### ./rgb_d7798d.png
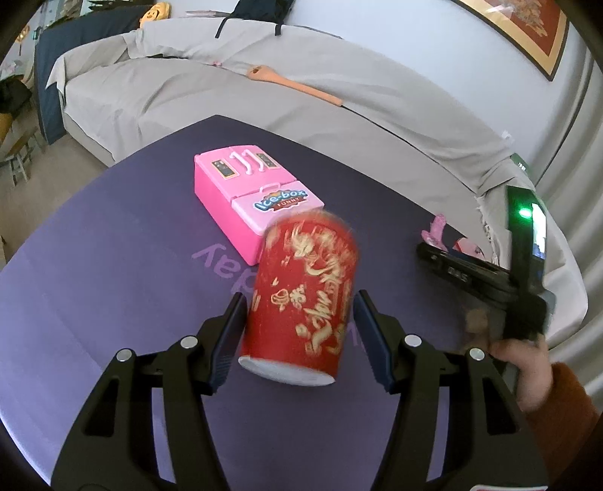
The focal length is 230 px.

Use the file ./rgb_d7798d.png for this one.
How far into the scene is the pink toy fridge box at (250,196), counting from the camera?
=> 17.3 centimeters
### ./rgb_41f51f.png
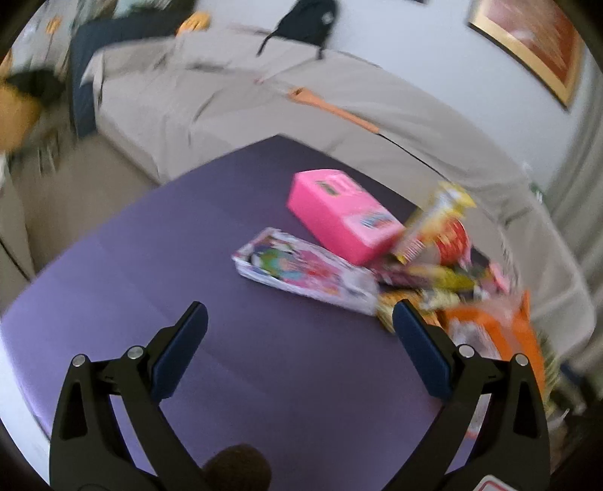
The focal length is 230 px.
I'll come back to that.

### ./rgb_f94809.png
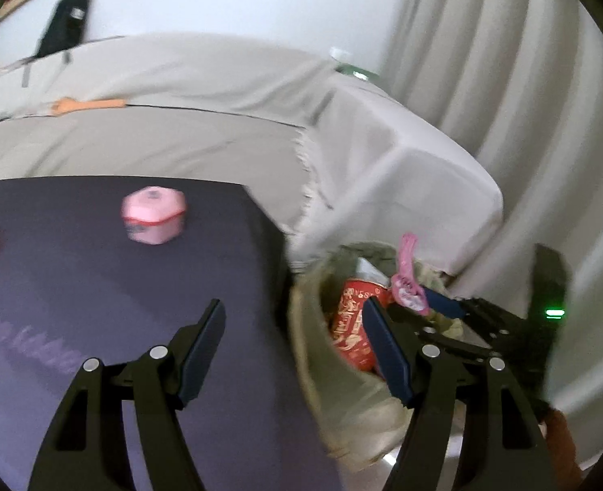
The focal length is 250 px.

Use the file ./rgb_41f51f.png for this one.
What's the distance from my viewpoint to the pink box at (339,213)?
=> 20.7 centimeters
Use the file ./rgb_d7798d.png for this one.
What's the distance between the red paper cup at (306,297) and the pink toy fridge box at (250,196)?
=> 10.2 centimeters
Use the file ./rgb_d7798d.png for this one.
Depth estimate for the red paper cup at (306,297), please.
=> 10.0 centimeters
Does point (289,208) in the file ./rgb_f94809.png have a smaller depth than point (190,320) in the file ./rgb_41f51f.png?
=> no
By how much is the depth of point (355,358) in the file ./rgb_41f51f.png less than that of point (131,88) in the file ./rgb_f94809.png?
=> 43.6 centimeters
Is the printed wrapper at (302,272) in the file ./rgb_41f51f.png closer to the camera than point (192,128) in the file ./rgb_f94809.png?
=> yes
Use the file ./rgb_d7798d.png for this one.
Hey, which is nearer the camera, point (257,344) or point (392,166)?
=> point (257,344)
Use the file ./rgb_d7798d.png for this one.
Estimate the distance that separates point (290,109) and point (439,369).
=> 62.9 centimeters
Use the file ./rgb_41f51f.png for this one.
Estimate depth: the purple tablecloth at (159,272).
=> 15.3 centimeters
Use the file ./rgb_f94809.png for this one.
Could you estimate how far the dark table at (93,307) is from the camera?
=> 15.6 centimeters
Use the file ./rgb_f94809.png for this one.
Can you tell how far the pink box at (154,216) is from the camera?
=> 21.4 centimeters
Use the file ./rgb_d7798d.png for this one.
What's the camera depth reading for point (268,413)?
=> 11.5 centimeters
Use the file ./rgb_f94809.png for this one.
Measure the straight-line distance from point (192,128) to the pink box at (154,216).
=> 45.0 centimeters
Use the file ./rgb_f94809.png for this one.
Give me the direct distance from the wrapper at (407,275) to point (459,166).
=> 21.9 centimeters
